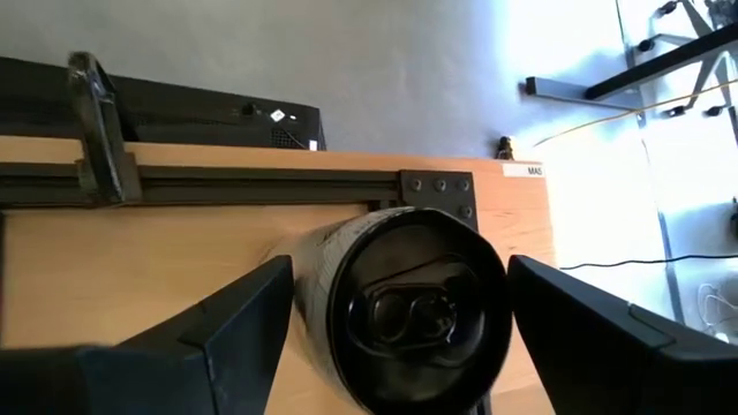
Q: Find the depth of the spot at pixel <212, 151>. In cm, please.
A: ~21.9 cm.
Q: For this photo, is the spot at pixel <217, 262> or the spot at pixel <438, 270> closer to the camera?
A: The spot at pixel <438, 270>.
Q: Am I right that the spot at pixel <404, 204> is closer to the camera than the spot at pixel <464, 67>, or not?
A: Yes.
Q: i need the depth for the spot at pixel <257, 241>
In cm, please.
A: ~23.2 cm.
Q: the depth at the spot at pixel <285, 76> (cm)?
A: ~108.9 cm.
